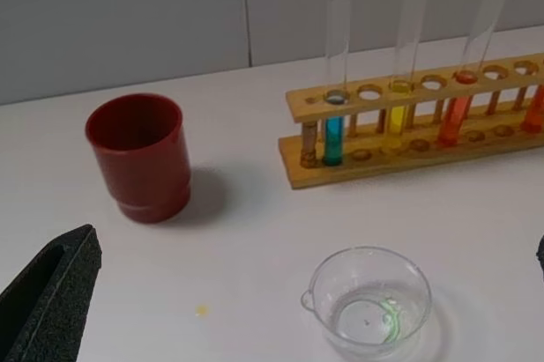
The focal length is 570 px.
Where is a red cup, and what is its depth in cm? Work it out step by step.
Position in the image: (132, 129)
Edge pixels: (122, 97), (171, 216)
Size in the image = √((171 − 122)² + (216 − 97)²) = 129 px
True size ≈ 11.2 cm
Depth = focal length × true size / size in the image = 570 × 11.2 / 129 = 49.5 cm
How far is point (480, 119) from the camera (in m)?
0.56
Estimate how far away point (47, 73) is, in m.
0.64
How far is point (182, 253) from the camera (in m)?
0.49
